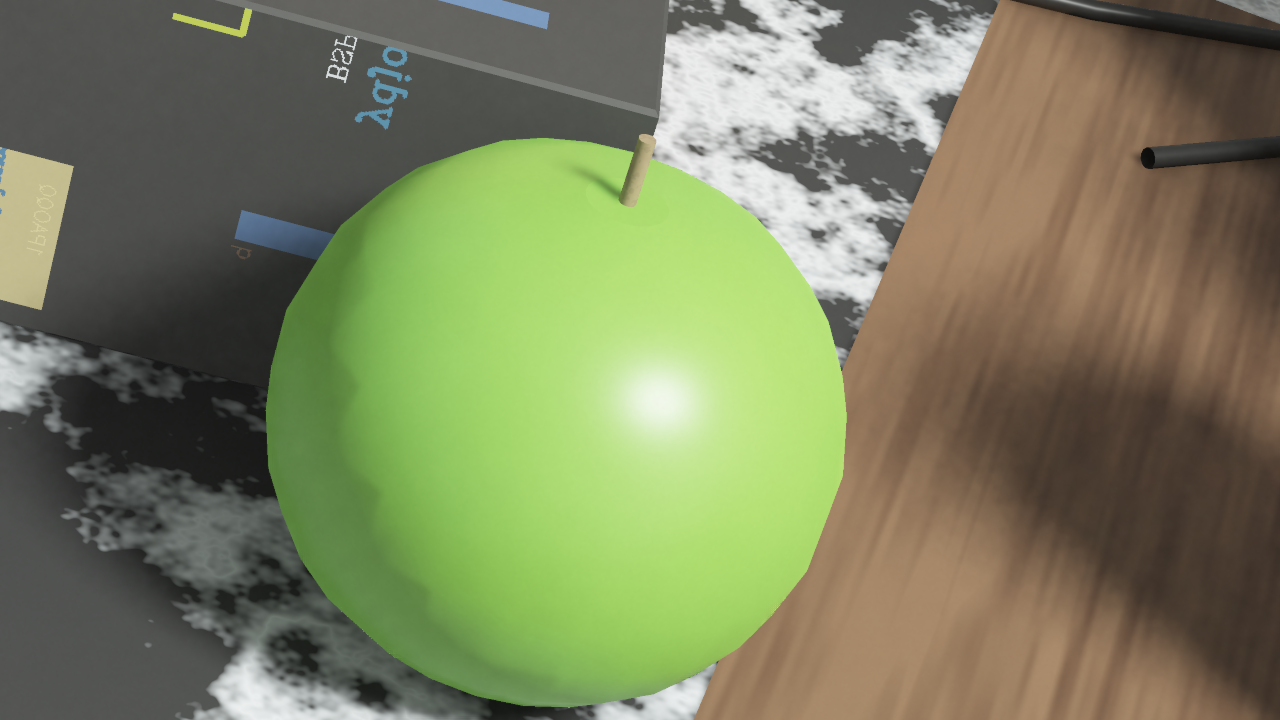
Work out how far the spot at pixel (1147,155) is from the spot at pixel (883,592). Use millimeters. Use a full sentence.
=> The estimated distance from the spot at pixel (883,592) to the spot at pixel (1147,155) is 171 mm.
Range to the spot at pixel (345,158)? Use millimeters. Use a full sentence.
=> The distance between the lens and the spot at pixel (345,158) is 548 mm.
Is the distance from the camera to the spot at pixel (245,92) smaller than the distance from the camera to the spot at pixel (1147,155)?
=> Yes
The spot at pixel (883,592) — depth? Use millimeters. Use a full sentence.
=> Measured from the camera, the spot at pixel (883,592) is 572 mm away.
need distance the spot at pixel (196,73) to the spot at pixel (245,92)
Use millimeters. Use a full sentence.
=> The distance from the spot at pixel (196,73) to the spot at pixel (245,92) is 8 mm.
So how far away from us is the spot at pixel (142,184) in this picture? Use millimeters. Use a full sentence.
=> From where the picture was taken, the spot at pixel (142,184) is about 552 mm away.
